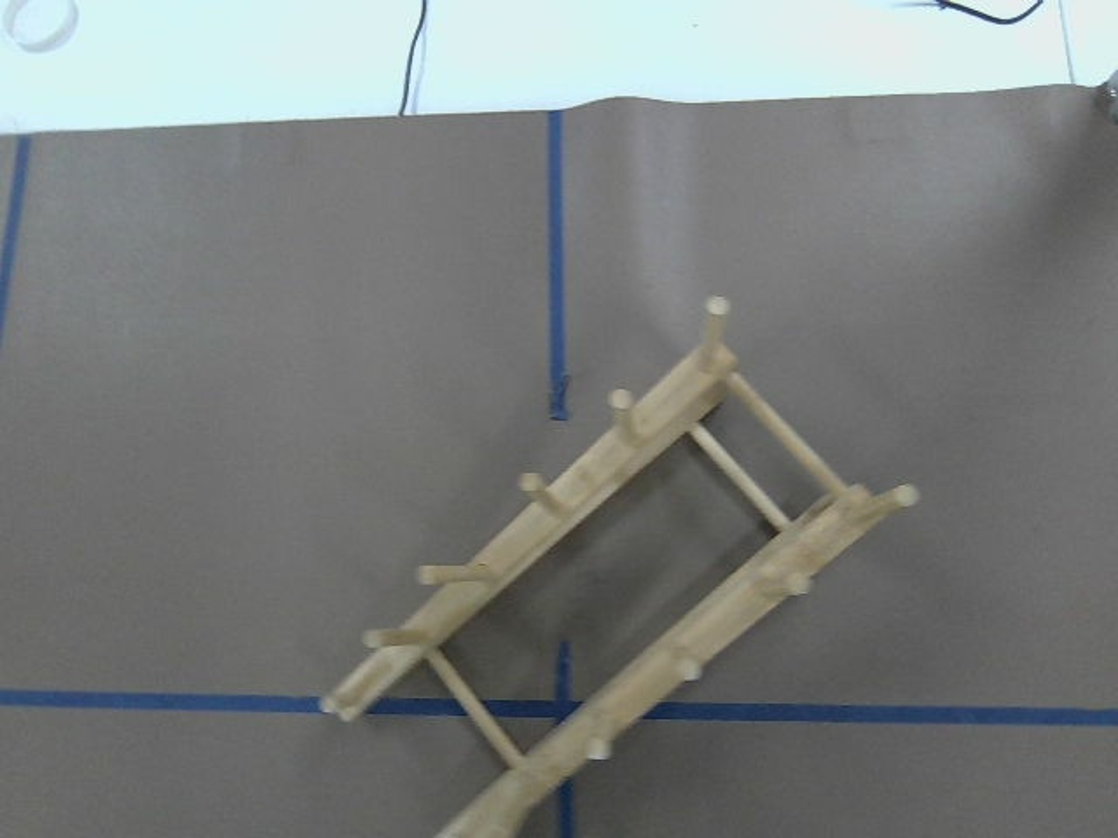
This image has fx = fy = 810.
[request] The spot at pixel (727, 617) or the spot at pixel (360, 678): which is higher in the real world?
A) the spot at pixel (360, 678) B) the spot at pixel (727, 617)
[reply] B)
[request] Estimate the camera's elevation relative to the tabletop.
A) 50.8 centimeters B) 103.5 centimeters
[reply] A)
